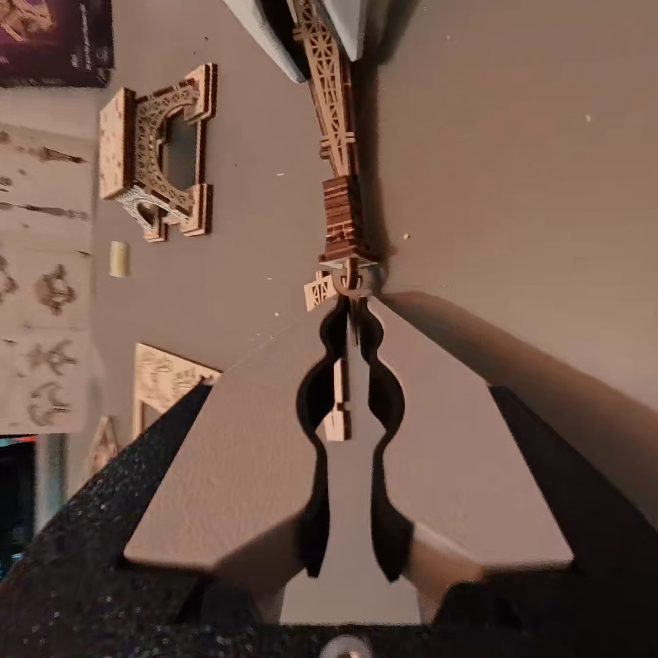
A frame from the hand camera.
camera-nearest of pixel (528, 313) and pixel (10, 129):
pixel (528, 313)
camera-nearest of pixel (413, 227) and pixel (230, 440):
pixel (230, 440)
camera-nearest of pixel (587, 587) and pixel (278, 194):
pixel (587, 587)
